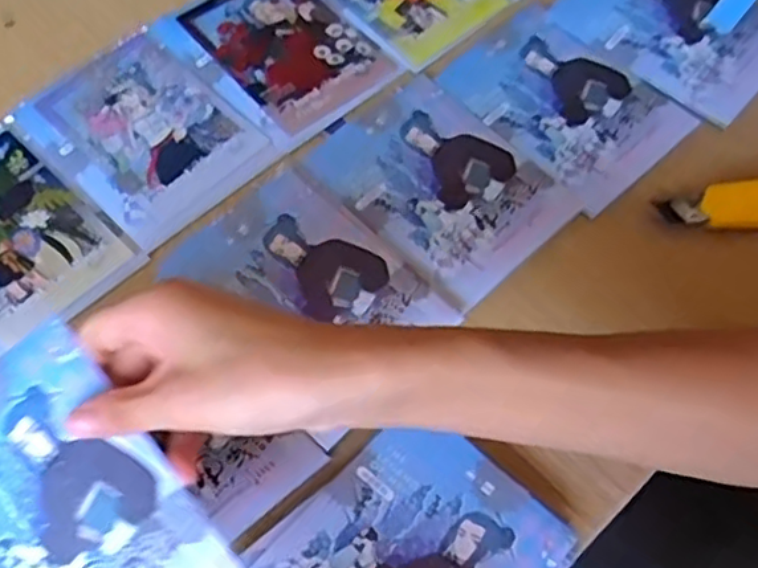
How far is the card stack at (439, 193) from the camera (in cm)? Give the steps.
Endpoints: (355, 112), (525, 259)
True size: about 13.8 cm
Size in the image = sqrt((525 - 355)^2 + (259 - 112)^2) = 225 px
Focal length: about 780 px
Distance = focal length * true size / size in the image = 780 * 13.8 / 225 = 47.8 cm
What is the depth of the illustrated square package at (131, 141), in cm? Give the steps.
Endpoints: (75, 72), (216, 206)
True size: about 12.4 cm
Size in the image = sqrt((216 - 75)^2 + (206 - 72)^2) = 195 px
Distance = focal length * true size / size in the image = 780 * 12.4 / 195 = 49.6 cm
